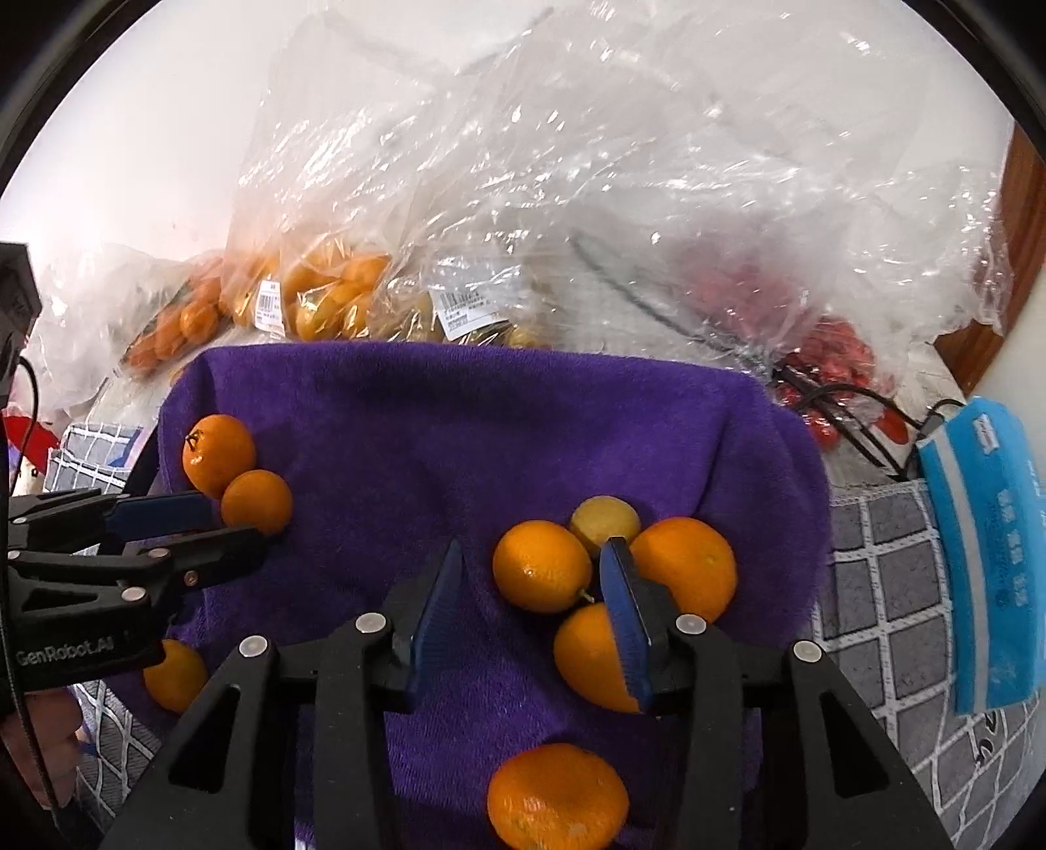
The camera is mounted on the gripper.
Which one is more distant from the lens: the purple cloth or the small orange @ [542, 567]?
The purple cloth

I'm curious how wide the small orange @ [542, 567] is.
3.2 cm

